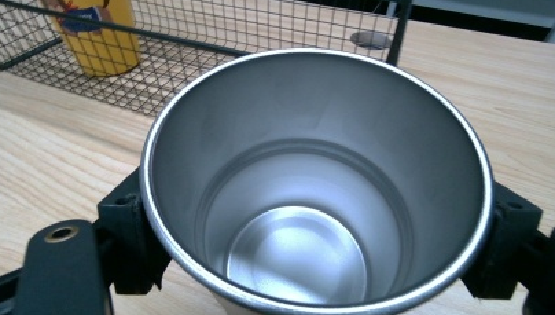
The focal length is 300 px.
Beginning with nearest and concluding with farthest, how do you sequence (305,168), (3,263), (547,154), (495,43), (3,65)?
(305,168), (3,263), (547,154), (3,65), (495,43)

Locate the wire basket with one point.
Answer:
(260,32)

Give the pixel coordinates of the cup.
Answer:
[315,190]

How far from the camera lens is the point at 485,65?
12.54 inches

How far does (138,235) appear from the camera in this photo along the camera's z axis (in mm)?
66

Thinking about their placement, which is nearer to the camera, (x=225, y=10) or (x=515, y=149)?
(x=515, y=149)

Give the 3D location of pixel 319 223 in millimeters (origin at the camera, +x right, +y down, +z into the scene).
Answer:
(17, 27, 122)

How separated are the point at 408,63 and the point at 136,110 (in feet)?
0.903

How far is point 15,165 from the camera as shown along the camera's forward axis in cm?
21.3

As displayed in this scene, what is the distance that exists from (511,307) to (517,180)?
9.7cm

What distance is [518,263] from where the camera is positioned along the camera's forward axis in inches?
2.66

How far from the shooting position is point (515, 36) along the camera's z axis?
1692 mm

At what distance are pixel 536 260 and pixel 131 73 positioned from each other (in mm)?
328

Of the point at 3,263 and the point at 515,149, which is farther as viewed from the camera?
the point at 515,149

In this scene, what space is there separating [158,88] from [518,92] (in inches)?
13.47

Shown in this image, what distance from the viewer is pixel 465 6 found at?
142.2 cm

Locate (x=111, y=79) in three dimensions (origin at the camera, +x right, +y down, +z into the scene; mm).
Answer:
(-163, -77, 290)

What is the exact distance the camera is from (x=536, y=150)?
0.757ft

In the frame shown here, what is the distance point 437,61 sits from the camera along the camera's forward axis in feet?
1.061
